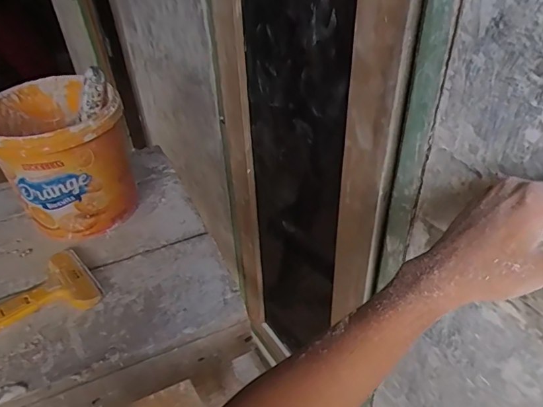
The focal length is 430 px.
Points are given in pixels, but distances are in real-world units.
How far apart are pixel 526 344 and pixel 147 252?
1.398ft

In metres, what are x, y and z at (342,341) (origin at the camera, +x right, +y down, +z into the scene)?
(0.055, 0.107, 0.334)

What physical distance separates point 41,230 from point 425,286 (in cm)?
46.3

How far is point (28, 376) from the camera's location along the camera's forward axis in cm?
41.0

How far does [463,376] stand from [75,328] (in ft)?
1.455

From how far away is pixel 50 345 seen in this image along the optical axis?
438mm

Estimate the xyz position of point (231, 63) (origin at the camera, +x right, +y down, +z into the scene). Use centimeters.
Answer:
(-6.7, -23.3, 71.9)

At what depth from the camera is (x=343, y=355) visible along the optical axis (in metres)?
0.329

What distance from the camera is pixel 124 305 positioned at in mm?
477

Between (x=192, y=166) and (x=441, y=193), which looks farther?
(x=192, y=166)

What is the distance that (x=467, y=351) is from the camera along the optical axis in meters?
0.493

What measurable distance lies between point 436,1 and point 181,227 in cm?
38.6

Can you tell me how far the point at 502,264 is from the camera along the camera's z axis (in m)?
0.291

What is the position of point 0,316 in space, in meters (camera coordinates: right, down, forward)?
(-0.284, 0.118, 0.453)

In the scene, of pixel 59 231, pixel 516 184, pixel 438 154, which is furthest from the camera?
pixel 59 231

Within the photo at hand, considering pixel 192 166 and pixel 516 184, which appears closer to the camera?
pixel 516 184

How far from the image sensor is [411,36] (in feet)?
1.334

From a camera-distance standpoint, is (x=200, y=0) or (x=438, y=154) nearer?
(x=438, y=154)

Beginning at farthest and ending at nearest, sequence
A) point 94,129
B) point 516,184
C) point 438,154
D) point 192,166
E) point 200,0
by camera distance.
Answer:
point 192,166 → point 200,0 → point 94,129 → point 438,154 → point 516,184

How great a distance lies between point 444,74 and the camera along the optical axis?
0.382 metres

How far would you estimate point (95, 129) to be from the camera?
1.579ft

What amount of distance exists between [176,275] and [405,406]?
41.6cm

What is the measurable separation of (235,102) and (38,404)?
52.5cm
